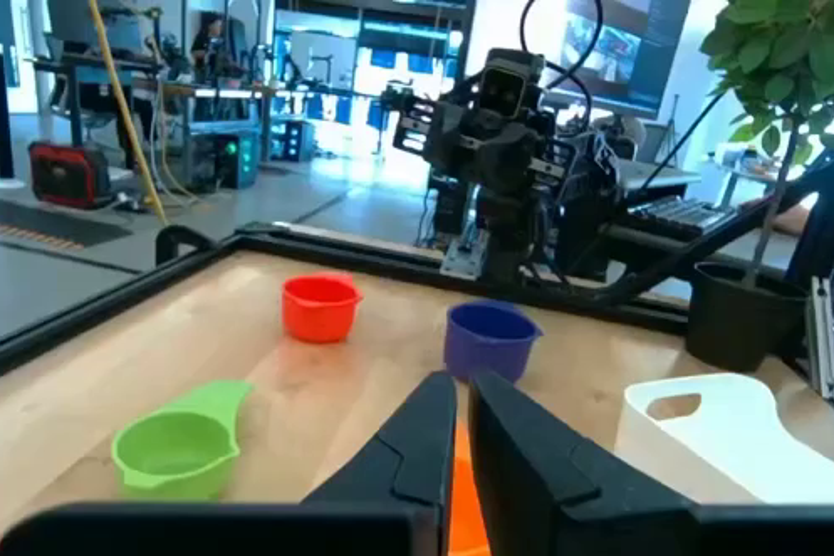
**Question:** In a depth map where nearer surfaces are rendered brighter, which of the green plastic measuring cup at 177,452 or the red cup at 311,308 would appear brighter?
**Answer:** the green plastic measuring cup

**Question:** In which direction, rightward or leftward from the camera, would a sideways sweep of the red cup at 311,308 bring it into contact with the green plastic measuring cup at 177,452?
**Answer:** leftward

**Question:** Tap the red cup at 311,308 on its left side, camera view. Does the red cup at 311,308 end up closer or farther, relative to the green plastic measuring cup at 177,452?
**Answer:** farther

